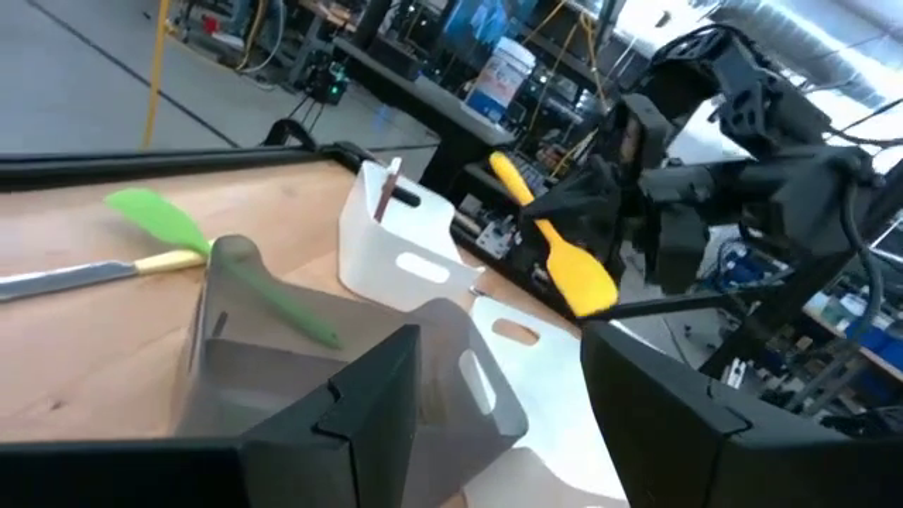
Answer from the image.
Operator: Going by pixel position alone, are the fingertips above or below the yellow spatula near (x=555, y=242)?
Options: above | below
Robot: below
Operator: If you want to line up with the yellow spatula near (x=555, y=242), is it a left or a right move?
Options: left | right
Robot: right
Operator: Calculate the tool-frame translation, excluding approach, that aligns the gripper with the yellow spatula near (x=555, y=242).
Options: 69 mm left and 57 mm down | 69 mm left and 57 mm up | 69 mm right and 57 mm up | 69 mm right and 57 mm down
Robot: 69 mm right and 57 mm down
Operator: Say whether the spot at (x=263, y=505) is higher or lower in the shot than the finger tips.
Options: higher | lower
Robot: lower
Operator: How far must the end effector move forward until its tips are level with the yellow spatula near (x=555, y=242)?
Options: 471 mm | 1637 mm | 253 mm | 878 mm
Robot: 253 mm
